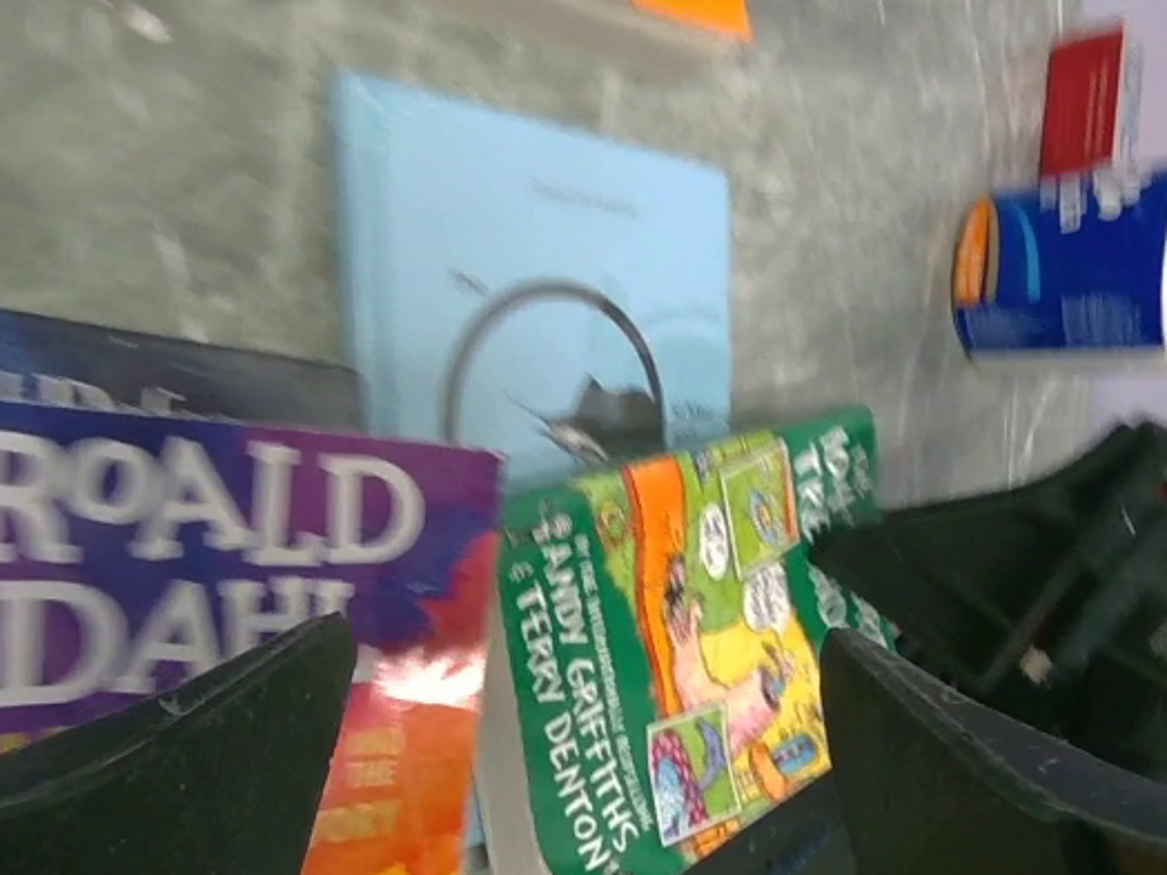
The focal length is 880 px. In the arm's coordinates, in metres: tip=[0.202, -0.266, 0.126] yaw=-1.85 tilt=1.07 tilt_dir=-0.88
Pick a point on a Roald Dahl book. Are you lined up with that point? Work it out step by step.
Roald Dahl book: pixel (96, 555)
Where the gripper would land if lowered vertically: (368, 599)
Gap right in the picture: about -0.055 m
Gap up in the picture: about 0.012 m
Picture right, in the arm's axes = (cos(yaw), sin(yaw)) = (cos(-1.85), sin(-1.85)) = (-0.276, -0.961)
Picture up, in the arm's axes = (-sin(yaw), cos(yaw)) = (0.961, -0.276)
Move = gap right * picture right + gap up * picture up = -0.055 * (-0.276, -0.961) + 0.012 * (0.961, -0.276) = (0.027, 0.050) m
Target = tip + move = (0.202, -0.266) + (0.027, 0.050) = (0.229, -0.216) m
Length of the move = sqrt(0.027^2 + 0.050^2) = 0.057 m
Lined up (within 0.02 m)? 0.057 >= 0.02, so no
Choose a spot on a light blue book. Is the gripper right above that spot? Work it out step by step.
Light blue book: pixel (537, 266)
Where the gripper would land if lowered vertically: (368, 599)
Gap right in the picture: about 0.070 m
Gap up in the picture: about 0.092 m
Picture right, in the arm's axes = (cos(yaw), sin(yaw)) = (cos(-1.85), sin(-1.85)) = (-0.276, -0.961)
Picture up, in the arm's axes = (-sin(yaw), cos(yaw)) = (0.961, -0.276)
Move = gap right * picture right + gap up * picture up = 0.070 * (-0.276, -0.961) + 0.092 * (0.961, -0.276) = (0.069, -0.093) m
Target = tip + move = (0.202, -0.266) + (0.069, -0.093) = (0.271, -0.359) m
Length of the move = sqrt(0.069^2 + (-0.093)^2) = 0.116 m
Lined up (within 0.02 m)? 0.116 >= 0.02, so no
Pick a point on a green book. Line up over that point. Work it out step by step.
Green book: pixel (651, 718)
Where the gripper would land if lowered vertically: (368, 599)
Gap right in the picture: about 0.097 m
Gap up in the picture: about -0.046 m
Picture right, in the arm's axes = (cos(yaw), sin(yaw)) = (cos(-1.85), sin(-1.85)) = (-0.276, -0.961)
Picture up, in the arm's axes = (-sin(yaw), cos(yaw)) = (0.961, -0.276)
Move = gap right * picture right + gap up * picture up = 0.097 * (-0.276, -0.961) + (-0.046) * (0.961, -0.276) = (-0.071, -0.081) m
Target = tip + move = (0.202, -0.266) + (-0.071, -0.081) = (0.131, -0.347) m
Length of the move = sqrt((-0.071)^2 + (-0.081)^2) = 0.108 m
Lined up to begin with (within 0.02 m)? 0.108 >= 0.02, so no
